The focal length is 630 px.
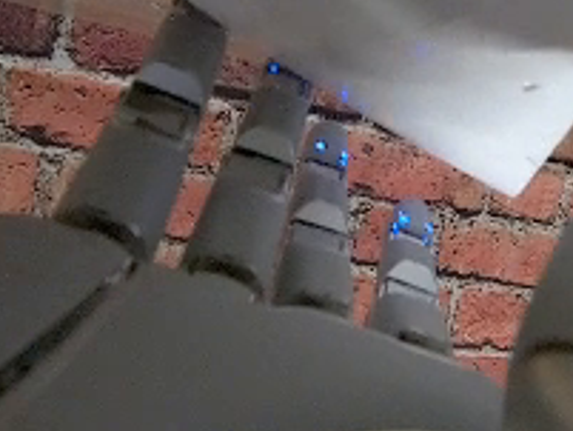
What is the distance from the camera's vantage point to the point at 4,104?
0.608 metres

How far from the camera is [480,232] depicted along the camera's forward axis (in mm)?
690

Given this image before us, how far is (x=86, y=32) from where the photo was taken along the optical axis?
60.6 centimetres

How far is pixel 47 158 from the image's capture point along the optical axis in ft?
2.036
